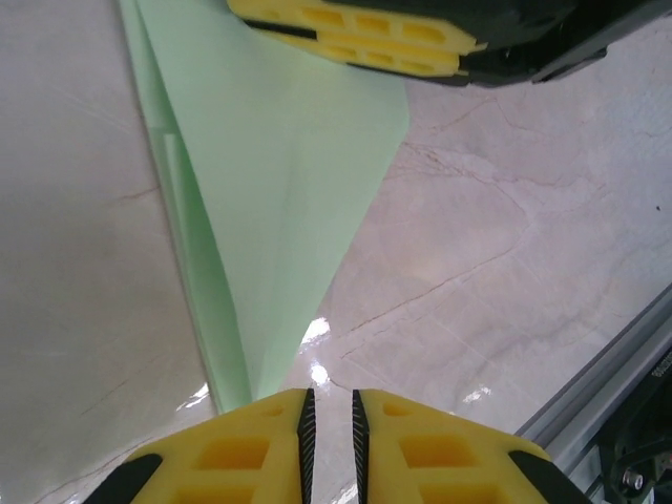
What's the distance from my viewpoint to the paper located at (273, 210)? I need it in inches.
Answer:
5.0
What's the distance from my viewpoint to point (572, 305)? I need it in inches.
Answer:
9.2
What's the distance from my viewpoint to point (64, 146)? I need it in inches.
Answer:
3.8
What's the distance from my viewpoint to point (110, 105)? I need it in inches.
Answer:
4.0
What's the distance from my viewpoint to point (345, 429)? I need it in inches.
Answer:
5.8
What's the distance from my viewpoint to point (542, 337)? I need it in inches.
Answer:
8.5
